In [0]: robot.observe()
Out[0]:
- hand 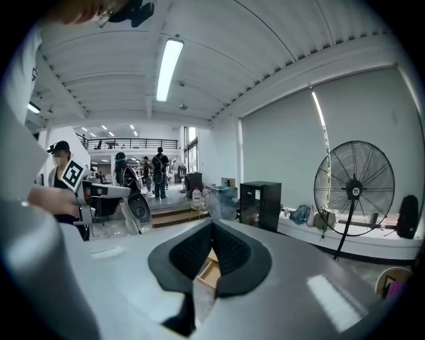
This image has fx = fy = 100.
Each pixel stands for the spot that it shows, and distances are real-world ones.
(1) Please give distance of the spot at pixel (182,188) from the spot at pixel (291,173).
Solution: 4.84m
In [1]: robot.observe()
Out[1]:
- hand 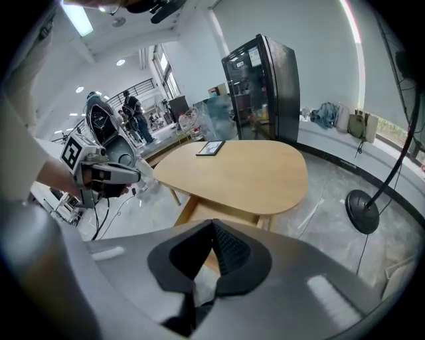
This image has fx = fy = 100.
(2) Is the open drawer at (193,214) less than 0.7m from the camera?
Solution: yes
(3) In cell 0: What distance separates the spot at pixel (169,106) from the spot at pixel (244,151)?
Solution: 2.24m
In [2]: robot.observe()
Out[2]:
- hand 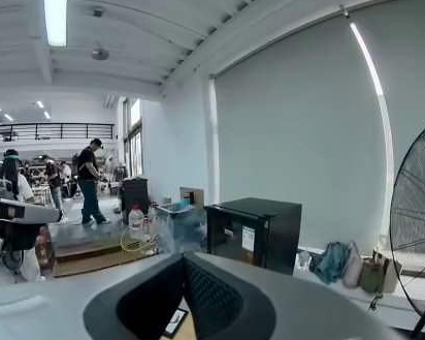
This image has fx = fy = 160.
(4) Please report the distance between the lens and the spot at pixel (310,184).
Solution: 1.32m
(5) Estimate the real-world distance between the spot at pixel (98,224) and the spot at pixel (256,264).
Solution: 3.09m
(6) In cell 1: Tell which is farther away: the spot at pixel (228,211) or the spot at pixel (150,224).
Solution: the spot at pixel (150,224)
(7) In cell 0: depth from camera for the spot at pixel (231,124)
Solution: 2.51m
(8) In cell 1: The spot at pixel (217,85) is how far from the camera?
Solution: 1.58m
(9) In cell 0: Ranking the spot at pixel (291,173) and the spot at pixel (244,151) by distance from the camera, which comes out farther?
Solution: the spot at pixel (244,151)
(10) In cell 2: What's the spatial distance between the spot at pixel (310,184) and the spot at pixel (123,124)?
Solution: 5.93m
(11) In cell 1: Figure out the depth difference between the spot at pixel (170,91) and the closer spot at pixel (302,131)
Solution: 3.33m
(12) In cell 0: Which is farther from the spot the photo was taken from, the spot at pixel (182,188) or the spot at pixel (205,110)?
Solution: the spot at pixel (182,188)
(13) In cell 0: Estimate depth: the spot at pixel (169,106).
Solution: 2.21m
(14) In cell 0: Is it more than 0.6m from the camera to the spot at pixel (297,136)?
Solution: yes
